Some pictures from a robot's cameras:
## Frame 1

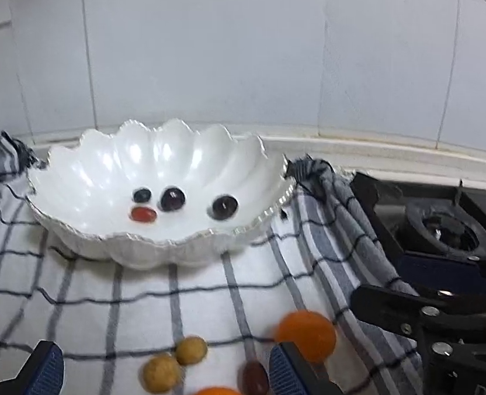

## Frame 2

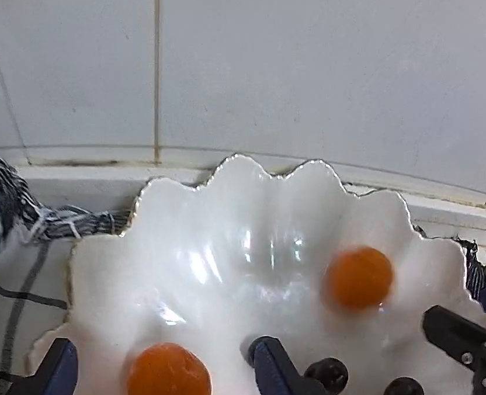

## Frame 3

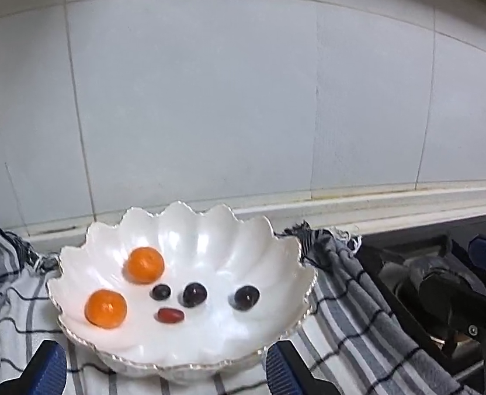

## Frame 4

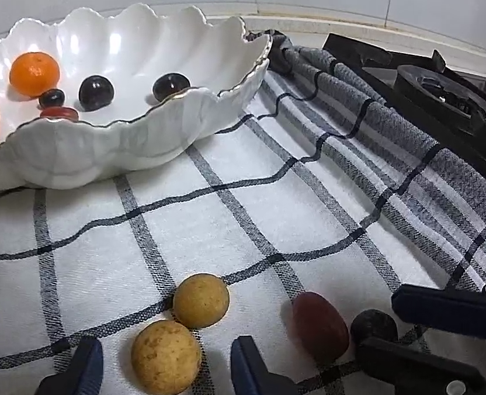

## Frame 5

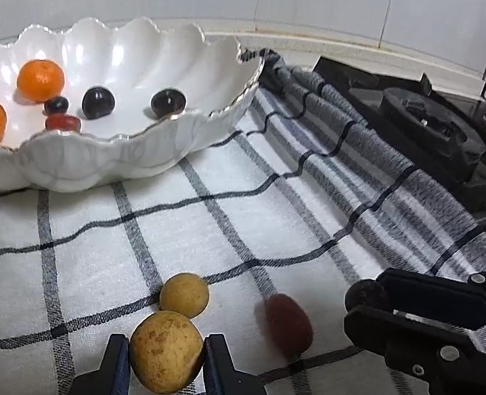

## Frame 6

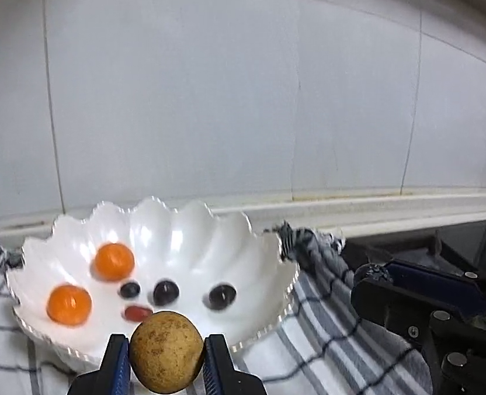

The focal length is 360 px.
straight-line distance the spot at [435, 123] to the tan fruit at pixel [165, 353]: 699 millimetres
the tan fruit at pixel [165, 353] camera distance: 99 millimetres
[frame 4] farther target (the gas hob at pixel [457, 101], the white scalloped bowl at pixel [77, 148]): The gas hob
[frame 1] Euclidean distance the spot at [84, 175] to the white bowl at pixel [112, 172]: 39 millimetres
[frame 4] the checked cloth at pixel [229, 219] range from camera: 193 millimetres
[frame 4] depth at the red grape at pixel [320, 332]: 135 millimetres
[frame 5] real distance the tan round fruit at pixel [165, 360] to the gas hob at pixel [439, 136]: 289 millimetres
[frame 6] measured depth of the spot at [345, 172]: 587 millimetres
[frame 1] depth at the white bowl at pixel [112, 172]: 440 millimetres
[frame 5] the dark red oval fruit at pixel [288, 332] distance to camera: 156 millimetres
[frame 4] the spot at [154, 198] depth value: 199 millimetres
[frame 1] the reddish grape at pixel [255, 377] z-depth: 222 millimetres
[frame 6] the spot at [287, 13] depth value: 450 millimetres
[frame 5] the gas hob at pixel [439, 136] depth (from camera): 281 millimetres
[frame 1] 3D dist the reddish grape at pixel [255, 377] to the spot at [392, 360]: 113 millimetres
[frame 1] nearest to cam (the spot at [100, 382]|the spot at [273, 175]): The spot at [100, 382]
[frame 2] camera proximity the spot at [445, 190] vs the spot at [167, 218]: The spot at [167, 218]
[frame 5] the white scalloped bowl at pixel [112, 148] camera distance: 166 millimetres
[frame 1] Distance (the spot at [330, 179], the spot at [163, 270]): 241 millimetres
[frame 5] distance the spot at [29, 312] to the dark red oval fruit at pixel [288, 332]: 126 millimetres
